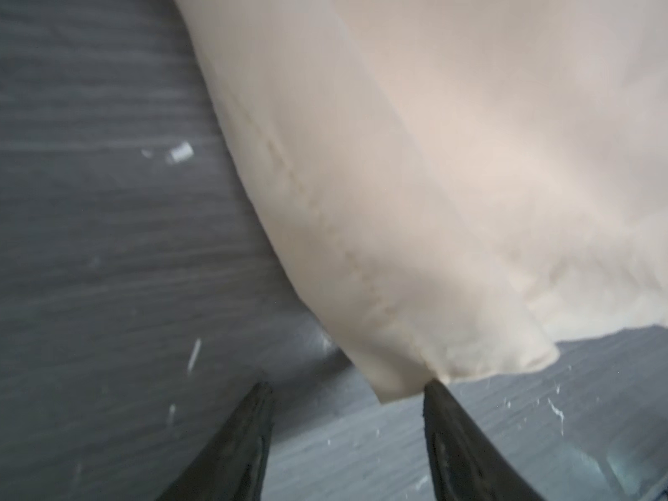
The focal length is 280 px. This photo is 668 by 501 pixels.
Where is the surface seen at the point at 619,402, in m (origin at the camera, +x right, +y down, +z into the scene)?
(0.205, 0.102, 0.196)

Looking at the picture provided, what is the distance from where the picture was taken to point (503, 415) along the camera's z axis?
14.8 cm

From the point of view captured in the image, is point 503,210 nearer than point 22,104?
No

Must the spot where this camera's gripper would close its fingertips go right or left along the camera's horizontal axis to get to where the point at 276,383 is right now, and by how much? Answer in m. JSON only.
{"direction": "left", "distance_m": 0.023}

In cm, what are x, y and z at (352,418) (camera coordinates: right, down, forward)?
(0.8, 6.2, 11.3)

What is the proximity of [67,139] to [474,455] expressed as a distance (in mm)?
120

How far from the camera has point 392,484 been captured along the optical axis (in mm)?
125

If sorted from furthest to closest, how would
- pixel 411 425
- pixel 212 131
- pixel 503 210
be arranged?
pixel 411 425, pixel 503 210, pixel 212 131

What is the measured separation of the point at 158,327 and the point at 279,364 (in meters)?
0.039

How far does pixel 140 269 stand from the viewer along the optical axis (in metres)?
0.081

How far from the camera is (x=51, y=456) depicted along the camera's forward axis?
0.260ft

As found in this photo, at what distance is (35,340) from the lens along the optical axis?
0.244 feet

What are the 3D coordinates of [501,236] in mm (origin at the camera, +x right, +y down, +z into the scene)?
(66, -5, 107)

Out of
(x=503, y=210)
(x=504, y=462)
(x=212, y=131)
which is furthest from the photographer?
(x=503, y=210)

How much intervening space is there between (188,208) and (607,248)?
191mm

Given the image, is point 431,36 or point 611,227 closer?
point 431,36

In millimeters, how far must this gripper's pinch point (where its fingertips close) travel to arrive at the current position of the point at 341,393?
15

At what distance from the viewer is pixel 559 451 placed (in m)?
0.174

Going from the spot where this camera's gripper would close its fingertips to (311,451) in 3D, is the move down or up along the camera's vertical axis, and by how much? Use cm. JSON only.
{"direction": "down", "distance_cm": 2.3}

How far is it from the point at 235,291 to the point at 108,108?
0.184 feet

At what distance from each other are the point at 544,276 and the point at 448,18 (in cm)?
10.7

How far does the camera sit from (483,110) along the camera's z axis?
0.306 ft

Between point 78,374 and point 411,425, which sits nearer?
point 78,374

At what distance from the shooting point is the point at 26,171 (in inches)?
2.73

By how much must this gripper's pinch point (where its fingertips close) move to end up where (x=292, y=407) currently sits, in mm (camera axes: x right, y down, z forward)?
(-17, 5, 7)

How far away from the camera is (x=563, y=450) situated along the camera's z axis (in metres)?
0.176
